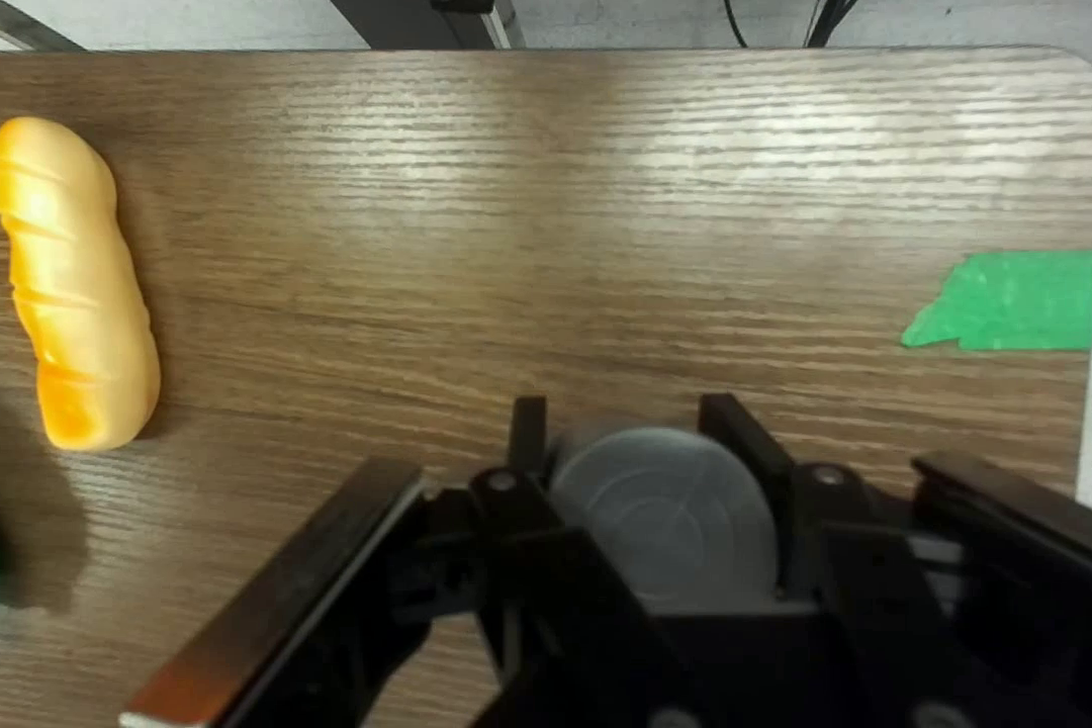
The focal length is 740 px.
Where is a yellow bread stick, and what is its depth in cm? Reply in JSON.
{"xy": [80, 306], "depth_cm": 21.8}
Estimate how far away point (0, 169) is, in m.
0.217
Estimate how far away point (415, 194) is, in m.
0.221
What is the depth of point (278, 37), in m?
1.030
